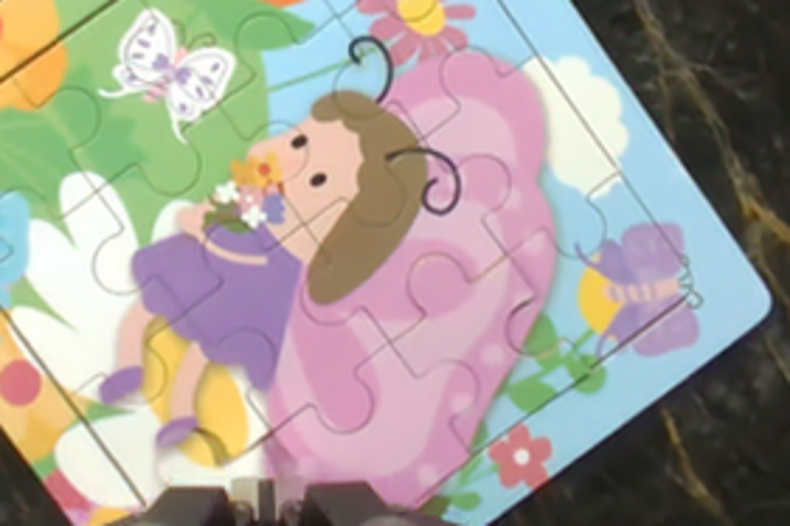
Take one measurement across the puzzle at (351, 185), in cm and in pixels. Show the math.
Actual span ≈ 14.7 cm
Opposite edges: (4, 428), (583, 24)
Apparent span = √((583 - 4)² + (428 - 24)²) = 706 px
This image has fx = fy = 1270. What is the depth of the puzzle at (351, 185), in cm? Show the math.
Distance from the camera = focal length · actual span / apparent span = 1270 · 14.7 / 706 = 26.4 cm
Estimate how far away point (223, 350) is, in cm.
26.4
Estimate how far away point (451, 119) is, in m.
0.267
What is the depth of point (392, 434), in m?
0.267
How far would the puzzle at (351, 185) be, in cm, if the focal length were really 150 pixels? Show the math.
Distance from the camera = focal length · actual span / apparent span = 150 · 14.7 / 706 = 3.1 cm
